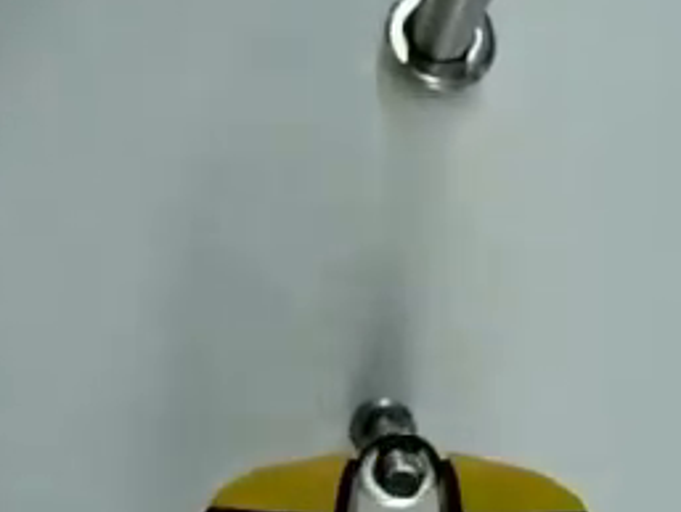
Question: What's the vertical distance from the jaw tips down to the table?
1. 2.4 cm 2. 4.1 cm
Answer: 2

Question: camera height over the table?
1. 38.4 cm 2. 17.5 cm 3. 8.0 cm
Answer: 2

